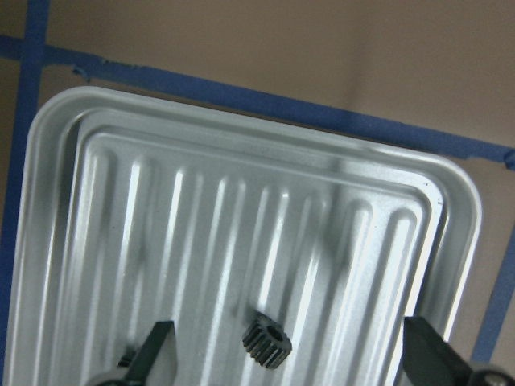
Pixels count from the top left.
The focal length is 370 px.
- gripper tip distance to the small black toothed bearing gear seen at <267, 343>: 0.014 meters
